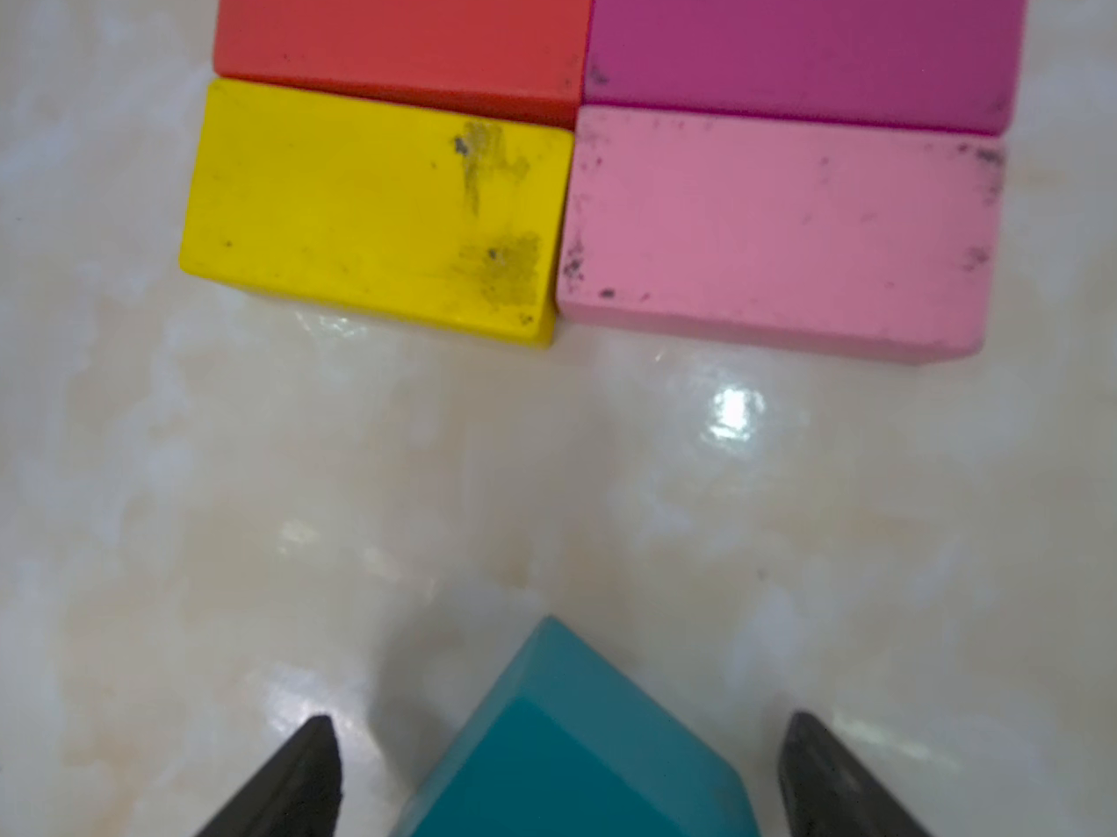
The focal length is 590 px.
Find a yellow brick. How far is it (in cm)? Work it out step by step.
Position in the image: (375, 208)
Edge pixels: (191, 184), (559, 239)
Apparent size = sqrt((559 - 191)^2 + (239 - 184)^2) = 372 px
True size: about 6.0 cm
Depth = focal length * true size / apparent size = 590 * 6.0 / 372 = 9.5 cm
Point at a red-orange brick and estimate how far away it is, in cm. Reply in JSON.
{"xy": [407, 8], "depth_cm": 9.2}
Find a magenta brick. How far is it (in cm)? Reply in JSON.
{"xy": [802, 17], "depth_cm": 8.5}
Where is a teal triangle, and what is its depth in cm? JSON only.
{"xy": [558, 811], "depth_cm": 7.0}
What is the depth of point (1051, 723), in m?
0.094
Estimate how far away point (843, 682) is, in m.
0.098
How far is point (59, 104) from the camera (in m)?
0.115
